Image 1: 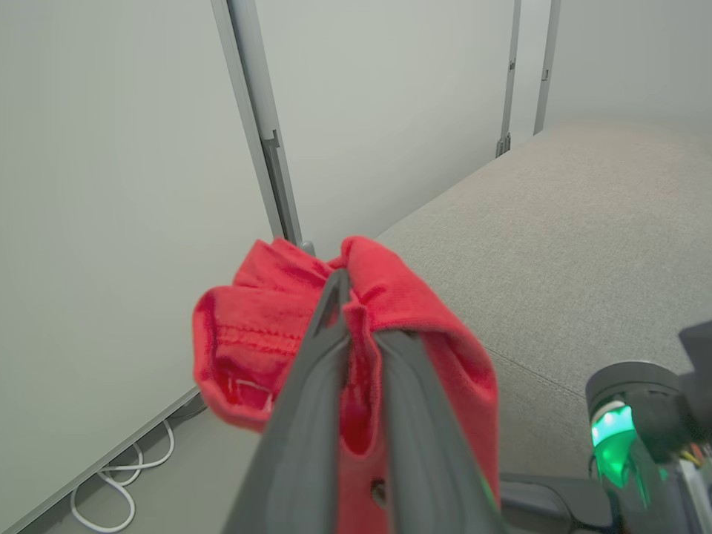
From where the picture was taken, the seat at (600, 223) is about 52 cm away.
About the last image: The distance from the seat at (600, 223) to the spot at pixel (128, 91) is 71 cm.
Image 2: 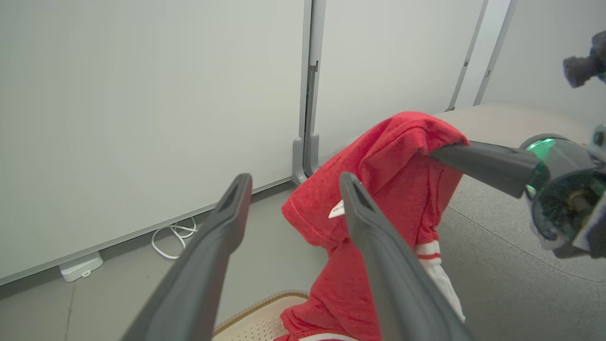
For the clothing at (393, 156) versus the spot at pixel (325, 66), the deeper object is the spot at pixel (325, 66).
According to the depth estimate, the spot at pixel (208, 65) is 57 cm from the camera.
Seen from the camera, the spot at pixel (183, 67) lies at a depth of 54 cm.
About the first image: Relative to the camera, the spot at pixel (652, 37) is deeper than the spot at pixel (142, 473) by 24 cm.
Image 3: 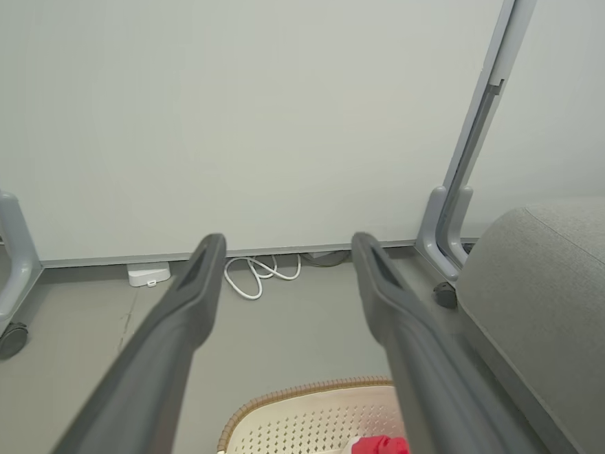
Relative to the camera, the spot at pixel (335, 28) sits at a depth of 60 cm.
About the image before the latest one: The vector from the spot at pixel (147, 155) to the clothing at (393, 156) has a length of 63 cm.
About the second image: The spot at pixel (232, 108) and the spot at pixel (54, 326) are 68 cm apart.
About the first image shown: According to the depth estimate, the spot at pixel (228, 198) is 67 cm from the camera.
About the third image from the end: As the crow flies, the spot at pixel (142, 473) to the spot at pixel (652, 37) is 164 cm.
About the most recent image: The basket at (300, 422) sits 46 cm from the camera.
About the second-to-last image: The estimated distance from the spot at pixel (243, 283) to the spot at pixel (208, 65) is 58 cm.
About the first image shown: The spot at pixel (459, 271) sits 49 cm from the camera.
